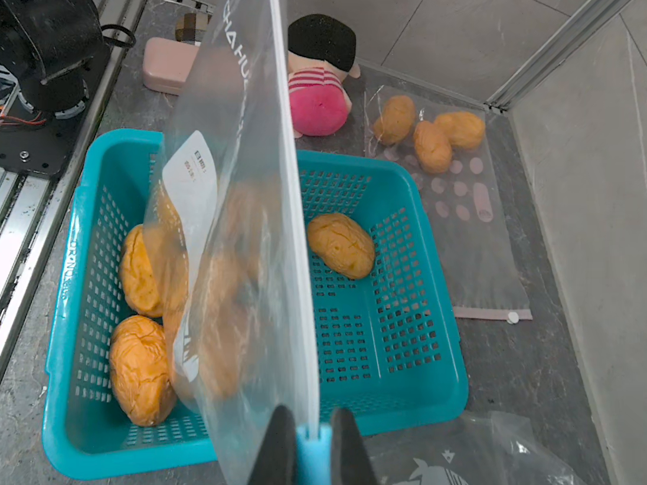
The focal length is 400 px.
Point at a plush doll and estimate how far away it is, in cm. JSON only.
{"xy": [320, 89], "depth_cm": 55.5}
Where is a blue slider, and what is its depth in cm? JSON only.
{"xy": [314, 464], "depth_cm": 7.4}
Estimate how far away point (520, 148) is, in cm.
81.1
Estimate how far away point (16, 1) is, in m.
0.339
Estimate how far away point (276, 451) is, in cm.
7.3
